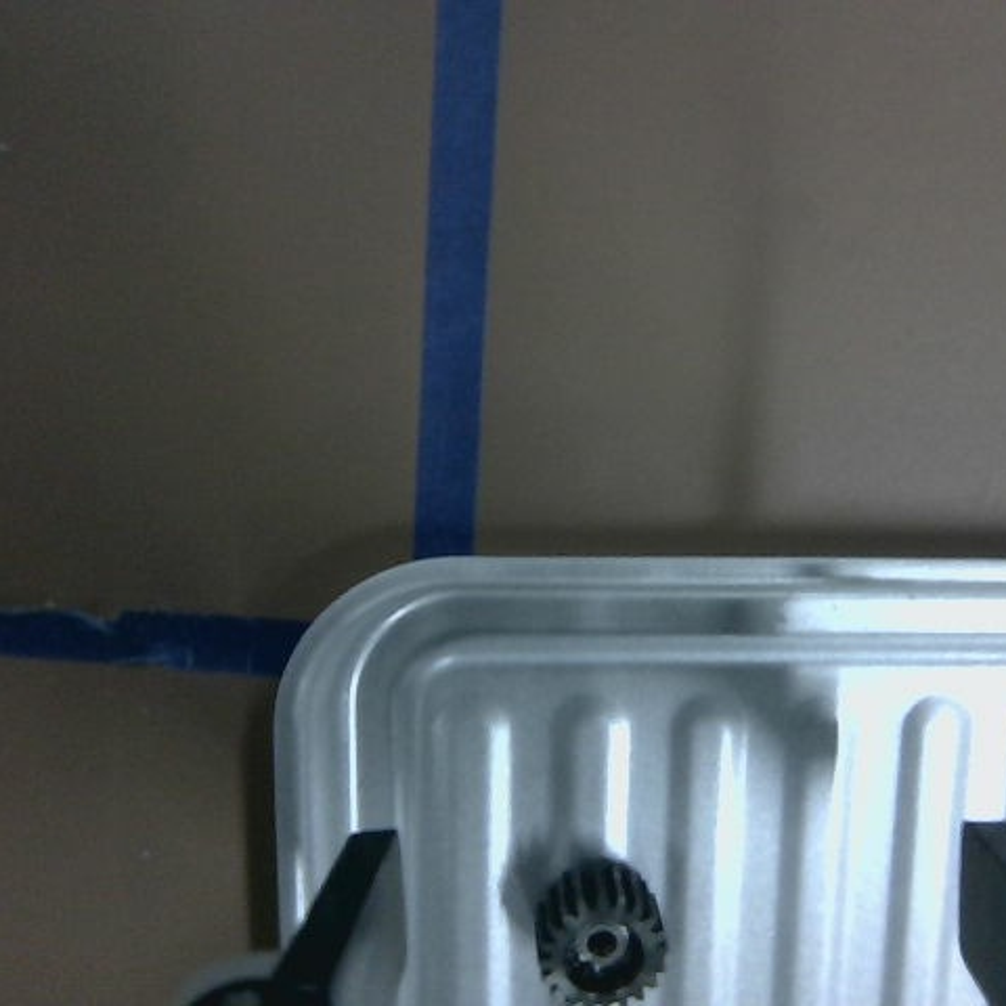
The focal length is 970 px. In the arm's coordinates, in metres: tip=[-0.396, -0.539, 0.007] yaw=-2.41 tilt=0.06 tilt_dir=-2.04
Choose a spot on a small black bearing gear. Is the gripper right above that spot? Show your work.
Small black bearing gear: at (596, 921)
Where the gripper would land: (668, 828)
Offset right in the picture ≈ -0.014 m
Offset up in the picture ≈ -0.010 m
Picture right, in the arm's axes = (cos(yaw), sin(yaw)) = (cos(-2.41), sin(-2.41)) = (-0.744, -0.668)
Picture up, in the arm's axes = (-sin(yaw), cos(yaw)) = (0.668, -0.744)
Move = offset right × picture right + offset up × picture up = -0.014 × (-0.744, -0.668) + (-0.010) × (0.668, -0.744) = (0.004, 0.017) m
Target = tip + move = (-0.396, -0.539) + (0.004, 0.017) = (-0.392, -0.522) m
Length of the move = √(0.004² + 0.017²) = 0.017 m
Lined up (within 0.02 m)? 0.017 < 0.02, so yes
